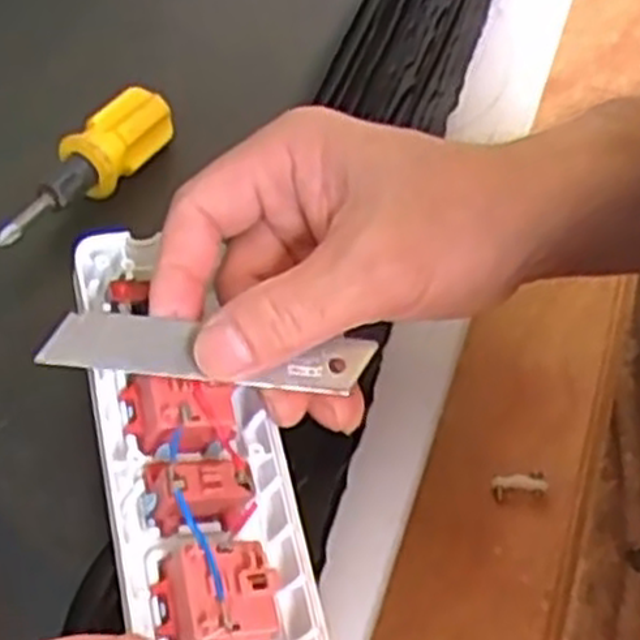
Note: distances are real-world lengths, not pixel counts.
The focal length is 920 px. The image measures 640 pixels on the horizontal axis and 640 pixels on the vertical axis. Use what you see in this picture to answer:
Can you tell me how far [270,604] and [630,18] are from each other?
1.675 feet

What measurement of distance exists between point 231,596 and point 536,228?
14.2 cm

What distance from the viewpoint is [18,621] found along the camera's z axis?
24.8 centimetres

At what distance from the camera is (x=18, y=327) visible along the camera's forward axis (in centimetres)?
32.3

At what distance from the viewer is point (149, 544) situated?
0.274 meters

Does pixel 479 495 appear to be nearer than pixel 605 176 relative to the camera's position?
No

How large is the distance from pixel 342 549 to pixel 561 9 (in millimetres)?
384

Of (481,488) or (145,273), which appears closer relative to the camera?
(145,273)

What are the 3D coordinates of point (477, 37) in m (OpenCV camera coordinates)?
(0.079, -0.145, 0.504)

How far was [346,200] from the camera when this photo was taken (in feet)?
0.930

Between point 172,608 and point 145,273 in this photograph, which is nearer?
point 172,608

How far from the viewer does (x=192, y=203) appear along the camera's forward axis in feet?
0.949

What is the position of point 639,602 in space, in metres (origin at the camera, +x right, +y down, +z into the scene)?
(0.103, 0.092, 0.308)

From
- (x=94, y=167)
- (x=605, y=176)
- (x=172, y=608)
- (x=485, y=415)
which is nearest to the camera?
(x=172, y=608)

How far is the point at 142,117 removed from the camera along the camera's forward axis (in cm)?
37.3

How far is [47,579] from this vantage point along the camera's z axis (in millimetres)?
256

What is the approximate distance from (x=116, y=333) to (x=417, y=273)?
0.302ft

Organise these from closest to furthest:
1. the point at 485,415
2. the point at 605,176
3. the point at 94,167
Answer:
the point at 605,176 < the point at 94,167 < the point at 485,415

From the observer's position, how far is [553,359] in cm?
43.2

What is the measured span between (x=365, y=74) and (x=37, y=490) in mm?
254

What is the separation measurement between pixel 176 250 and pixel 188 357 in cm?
3.3

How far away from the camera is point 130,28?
1.624 feet

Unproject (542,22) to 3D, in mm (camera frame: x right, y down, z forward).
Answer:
(121, -163, 543)
